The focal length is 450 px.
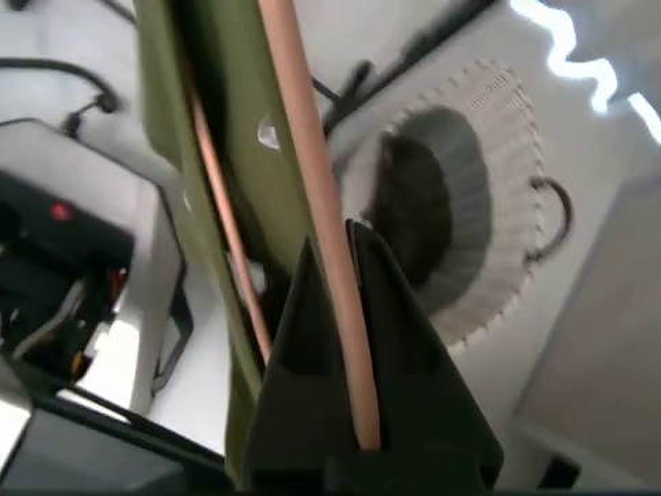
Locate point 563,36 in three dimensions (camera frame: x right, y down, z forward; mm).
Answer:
(681, -618, 1324)

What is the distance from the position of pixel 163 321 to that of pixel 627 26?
134.6 centimetres

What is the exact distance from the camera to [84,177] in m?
0.759

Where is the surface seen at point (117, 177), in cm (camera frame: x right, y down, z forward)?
(-38.3, -12.8, 77.7)

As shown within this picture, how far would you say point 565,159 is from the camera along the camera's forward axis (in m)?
1.364

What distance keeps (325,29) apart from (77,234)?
2.574 feet

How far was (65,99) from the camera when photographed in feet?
3.149

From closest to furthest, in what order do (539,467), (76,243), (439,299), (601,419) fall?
(76,243), (439,299), (601,419), (539,467)

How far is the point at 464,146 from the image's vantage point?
95.3 centimetres

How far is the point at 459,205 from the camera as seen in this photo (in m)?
1.014

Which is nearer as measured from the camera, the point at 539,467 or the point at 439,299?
the point at 439,299

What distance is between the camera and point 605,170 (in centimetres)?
140.9

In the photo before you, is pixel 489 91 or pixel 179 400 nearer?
pixel 489 91

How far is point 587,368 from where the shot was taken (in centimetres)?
121.2

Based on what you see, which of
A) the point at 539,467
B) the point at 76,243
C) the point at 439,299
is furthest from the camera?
the point at 539,467

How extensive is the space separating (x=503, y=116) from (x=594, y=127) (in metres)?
0.749

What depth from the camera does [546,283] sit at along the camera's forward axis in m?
1.344

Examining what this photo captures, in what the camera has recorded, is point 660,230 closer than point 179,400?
No

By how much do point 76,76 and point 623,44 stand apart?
1.408 m

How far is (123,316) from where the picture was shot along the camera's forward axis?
2.503 feet

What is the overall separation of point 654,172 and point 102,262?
161.8 cm

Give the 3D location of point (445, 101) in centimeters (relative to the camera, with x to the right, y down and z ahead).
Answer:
(22.1, -28.3, 86.7)

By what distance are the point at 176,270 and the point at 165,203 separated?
12.8 centimetres
